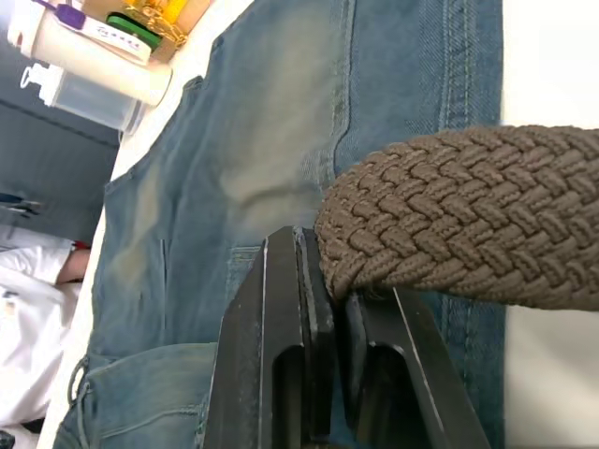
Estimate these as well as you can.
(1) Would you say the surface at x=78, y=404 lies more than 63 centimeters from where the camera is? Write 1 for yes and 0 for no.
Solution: 0
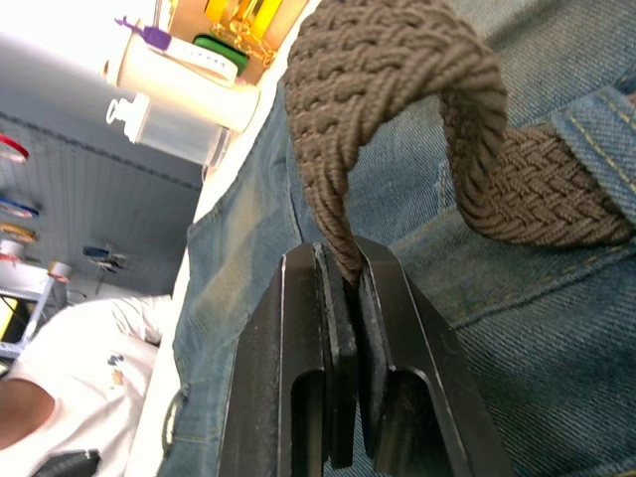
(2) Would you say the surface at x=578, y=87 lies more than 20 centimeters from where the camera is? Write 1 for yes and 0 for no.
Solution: 0
